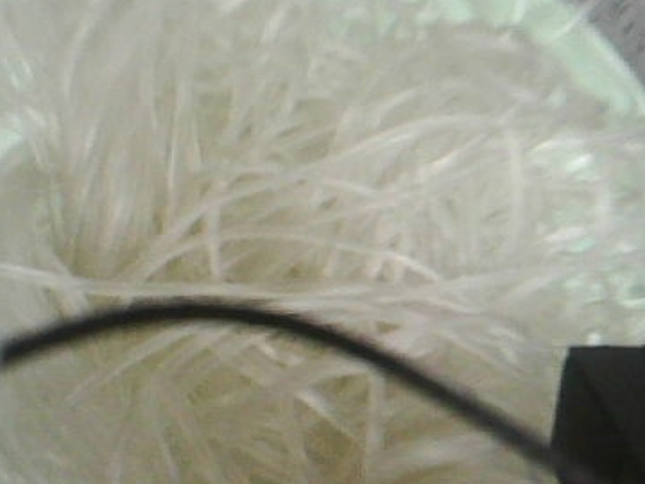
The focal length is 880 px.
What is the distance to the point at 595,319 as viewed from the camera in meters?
0.194

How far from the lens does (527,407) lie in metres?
0.165

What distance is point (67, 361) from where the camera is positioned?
0.154 metres

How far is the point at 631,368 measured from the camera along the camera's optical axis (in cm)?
10.3

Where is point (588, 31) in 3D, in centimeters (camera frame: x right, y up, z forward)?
(6.0, 4.8, 20.1)

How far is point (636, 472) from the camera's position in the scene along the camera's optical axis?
8.7 centimetres

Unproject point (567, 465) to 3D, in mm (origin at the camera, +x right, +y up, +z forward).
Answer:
(27, -24, 99)

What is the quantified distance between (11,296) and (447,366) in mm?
84

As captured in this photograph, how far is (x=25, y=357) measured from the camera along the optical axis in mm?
152

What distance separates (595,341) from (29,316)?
0.385 ft

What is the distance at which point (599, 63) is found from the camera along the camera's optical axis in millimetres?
202

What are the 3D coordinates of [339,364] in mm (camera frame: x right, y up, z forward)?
(3, -21, 156)

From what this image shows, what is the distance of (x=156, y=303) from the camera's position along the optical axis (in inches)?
6.07

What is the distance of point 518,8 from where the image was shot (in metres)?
0.204
